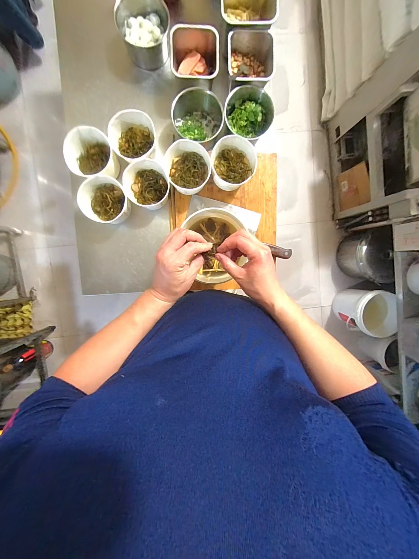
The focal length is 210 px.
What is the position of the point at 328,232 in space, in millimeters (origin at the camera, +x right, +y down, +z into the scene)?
(843, -335, 1504)

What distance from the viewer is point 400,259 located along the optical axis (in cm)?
114.4

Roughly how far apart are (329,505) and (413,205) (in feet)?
4.212

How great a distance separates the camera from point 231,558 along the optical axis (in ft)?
0.417

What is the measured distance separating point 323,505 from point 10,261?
1.794m

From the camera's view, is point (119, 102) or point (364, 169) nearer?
point (119, 102)

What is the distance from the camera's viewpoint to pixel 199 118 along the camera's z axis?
62.0 cm

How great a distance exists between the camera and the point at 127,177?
555 millimetres

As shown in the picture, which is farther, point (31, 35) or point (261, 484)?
point (31, 35)

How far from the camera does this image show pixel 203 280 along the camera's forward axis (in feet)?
1.753

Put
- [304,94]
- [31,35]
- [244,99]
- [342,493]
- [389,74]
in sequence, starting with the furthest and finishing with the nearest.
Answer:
1. [304,94]
2. [31,35]
3. [389,74]
4. [244,99]
5. [342,493]

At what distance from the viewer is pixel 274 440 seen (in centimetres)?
18.5

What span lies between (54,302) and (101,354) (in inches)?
53.88

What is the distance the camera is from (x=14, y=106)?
129.2cm

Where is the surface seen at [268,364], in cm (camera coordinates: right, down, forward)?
(7.7, 11.0, 27.5)

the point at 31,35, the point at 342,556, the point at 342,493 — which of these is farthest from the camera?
the point at 31,35

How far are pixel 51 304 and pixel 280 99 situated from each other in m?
2.006

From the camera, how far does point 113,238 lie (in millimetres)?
625

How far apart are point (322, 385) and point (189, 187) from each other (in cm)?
53.7

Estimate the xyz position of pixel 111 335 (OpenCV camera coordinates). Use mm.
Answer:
(-171, 98, 372)

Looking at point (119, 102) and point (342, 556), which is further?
point (119, 102)

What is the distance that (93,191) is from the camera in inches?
22.89

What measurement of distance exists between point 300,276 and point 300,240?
0.263 metres
